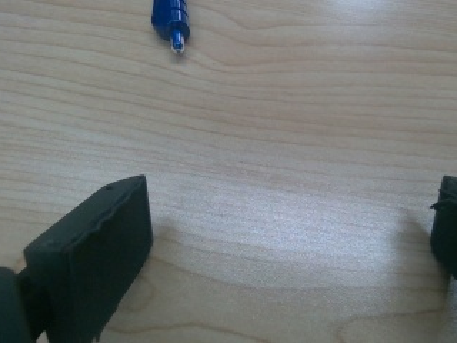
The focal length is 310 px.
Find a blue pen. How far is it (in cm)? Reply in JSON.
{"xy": [176, 27], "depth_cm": 13.5}
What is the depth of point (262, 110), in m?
0.123
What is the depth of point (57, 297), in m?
0.056
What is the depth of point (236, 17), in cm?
14.8
